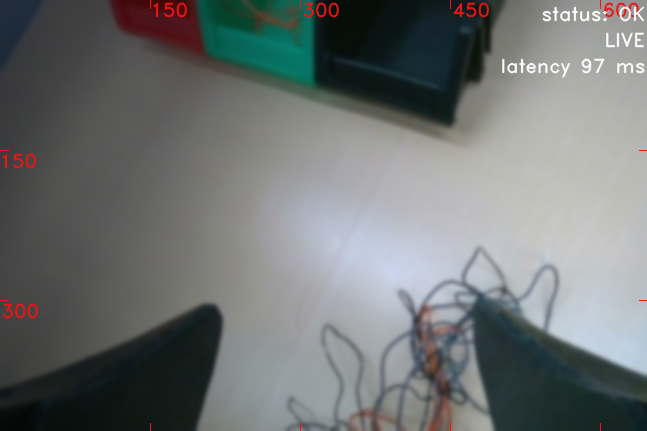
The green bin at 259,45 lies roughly 30.1 cm from the fingertips.
